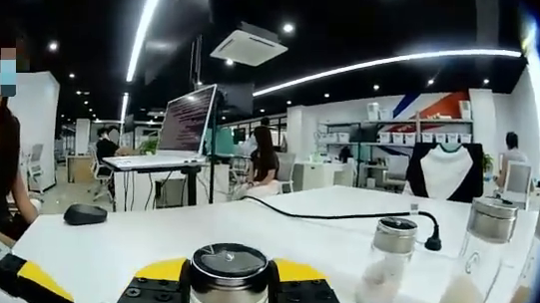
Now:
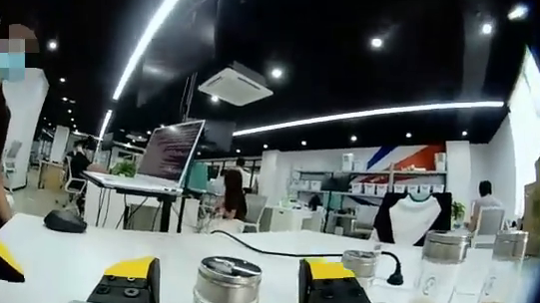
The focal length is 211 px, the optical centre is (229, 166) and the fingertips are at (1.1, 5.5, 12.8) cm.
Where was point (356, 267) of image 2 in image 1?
[392, 240]
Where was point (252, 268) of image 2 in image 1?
[255, 261]
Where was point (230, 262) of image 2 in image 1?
[232, 255]
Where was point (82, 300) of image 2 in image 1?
out of view
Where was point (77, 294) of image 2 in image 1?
[106, 296]
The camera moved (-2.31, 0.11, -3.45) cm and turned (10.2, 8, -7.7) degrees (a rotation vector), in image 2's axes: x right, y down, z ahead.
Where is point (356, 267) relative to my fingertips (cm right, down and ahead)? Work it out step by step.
Same point in image 1: (392, 240)
Lens distortion: too large to triangulate
Estimated depth ≈ 16.9 cm
Right of the camera ≈ 13.0 cm
Down from the camera ≈ 10.4 cm
Offset = (right, down, depth) - fingertips = (13.0, 10.4, 16.9) - (1.1, 5.5, 12.8) = (11.9, 4.9, 4.1) cm
If I closed now, would that point be between the fingertips? no
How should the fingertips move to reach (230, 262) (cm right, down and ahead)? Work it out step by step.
Same point in image 1: (232, 255)
Lens distortion: small
With the camera's turn undone = (232, 255) rotated by (-10.2, -8, 7.7) degrees = (185, 302)
Parallax in x = 185 - 230 = -45 px
Pixels from centre = 185 - 229 = -44 px
Depth = (focal length × move right - pixels from centre × move ahead) / parallax = (211 × (-2.31) - (-44) × (-3.45)) / (-45) = (-487.41 - 151.8) / (-45) = -639.21 / (-45) = 14.2 cm
Right of the camera ≈ 0.0 cm
Down from the camera ≈ 7.0 cm
Offset = (right, down, depth) - fingertips = (0.0, 7.0, 14.2) - (1.1, 5.5, 12.8) = (-1.1, 1.5, 1.4) cm
If I closed now, would that point be between the fingertips? maybe
